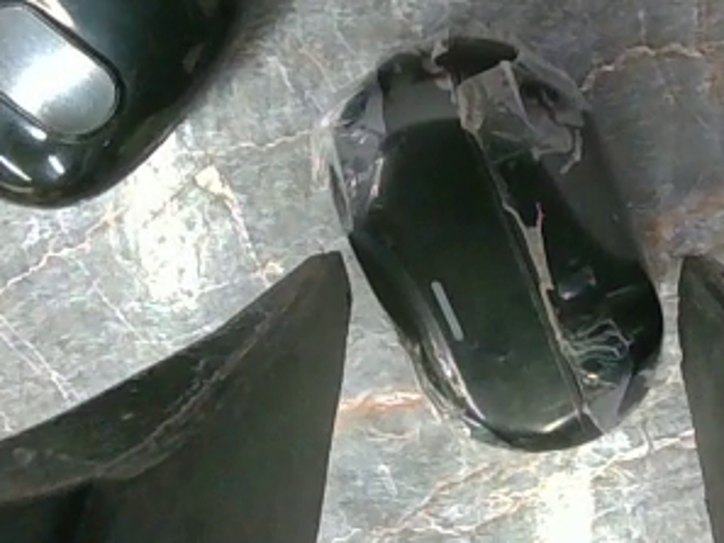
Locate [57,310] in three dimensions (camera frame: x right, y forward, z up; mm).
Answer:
(-52, 178, -6)

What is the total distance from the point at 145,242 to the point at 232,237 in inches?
0.59

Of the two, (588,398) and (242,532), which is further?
(588,398)

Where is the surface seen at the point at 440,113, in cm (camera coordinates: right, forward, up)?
(1.0, 12.3, 2.1)

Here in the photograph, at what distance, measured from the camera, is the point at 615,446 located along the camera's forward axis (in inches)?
6.80

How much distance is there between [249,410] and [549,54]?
71 millimetres

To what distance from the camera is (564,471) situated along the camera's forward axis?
177 mm

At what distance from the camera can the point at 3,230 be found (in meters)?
0.17

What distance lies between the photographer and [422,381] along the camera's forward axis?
139mm

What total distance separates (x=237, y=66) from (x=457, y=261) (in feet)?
0.16

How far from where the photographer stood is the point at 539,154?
123mm

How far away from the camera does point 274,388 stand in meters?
0.11

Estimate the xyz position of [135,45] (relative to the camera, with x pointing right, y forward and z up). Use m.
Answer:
(-0.029, 0.128, 0.030)

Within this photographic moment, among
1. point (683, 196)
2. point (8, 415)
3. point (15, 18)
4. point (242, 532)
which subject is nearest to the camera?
point (242, 532)

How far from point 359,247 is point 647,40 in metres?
0.05

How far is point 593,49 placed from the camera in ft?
0.45

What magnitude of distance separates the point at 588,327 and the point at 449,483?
6.3 cm

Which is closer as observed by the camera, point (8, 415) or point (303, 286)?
point (303, 286)

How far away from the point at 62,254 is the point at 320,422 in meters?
0.06

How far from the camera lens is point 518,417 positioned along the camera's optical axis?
0.14m

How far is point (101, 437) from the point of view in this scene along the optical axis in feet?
0.29

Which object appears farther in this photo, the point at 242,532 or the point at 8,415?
the point at 8,415

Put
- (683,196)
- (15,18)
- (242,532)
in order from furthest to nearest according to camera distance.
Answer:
(683,196) > (15,18) > (242,532)
